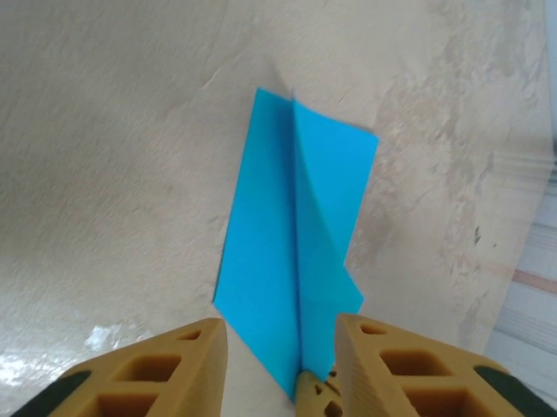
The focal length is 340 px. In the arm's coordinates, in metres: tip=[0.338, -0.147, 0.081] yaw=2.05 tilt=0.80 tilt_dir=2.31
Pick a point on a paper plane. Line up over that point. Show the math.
Paper plane: at (291, 235)
Spot straight below the gripper: (167, 260)
Gap right in the picture ≈ 0.071 m
Gap up in the picture ≈ -0.006 m (measured in the arm's xy plane; from this camera angle, the point appears above the landing spot)
Picture right, in the arm's axes = (cos(yaw), sin(yaw)) = (cos(2.05), sin(2.05)) = (-0.461, 0.887)
Picture up, in the arm's axes = (-sin(yaw), cos(yaw)) = (-0.887, -0.461)
Move = gap right × picture right + gap up × picture up = 0.071 × (-0.461, 0.887) + (-0.006) × (-0.887, -0.461) = (-0.027, 0.066) m
New position = tip + move = (0.338, -0.147) + (-0.027, 0.066) = (0.311, -0.081) m
Length of the move = √((-0.027)² + 0.066²) = 0.071 m
Already lined up (within 0.02 m)? 0.071 ≥ 0.02, so no
